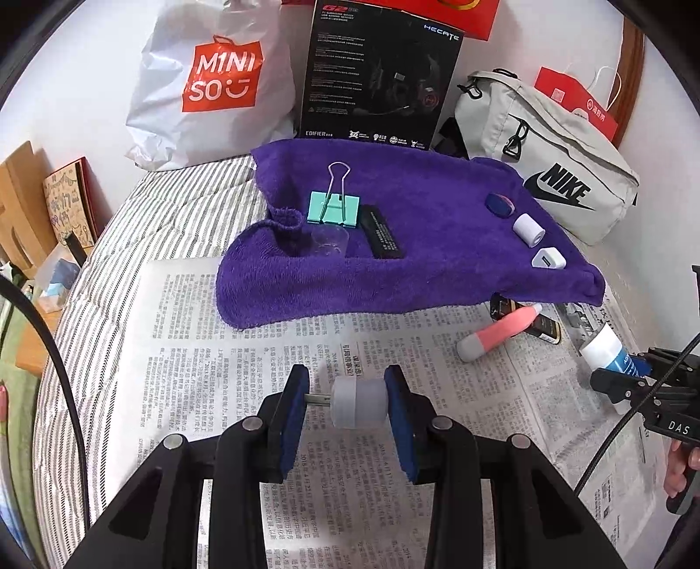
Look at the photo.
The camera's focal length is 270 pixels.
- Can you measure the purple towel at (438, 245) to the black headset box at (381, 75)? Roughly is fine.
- 27 cm
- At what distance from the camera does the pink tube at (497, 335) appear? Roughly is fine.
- 16 cm
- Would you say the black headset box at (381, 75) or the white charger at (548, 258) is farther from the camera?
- The black headset box
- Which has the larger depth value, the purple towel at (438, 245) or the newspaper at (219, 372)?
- The purple towel
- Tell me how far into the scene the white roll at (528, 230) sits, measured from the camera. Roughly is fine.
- 25 cm
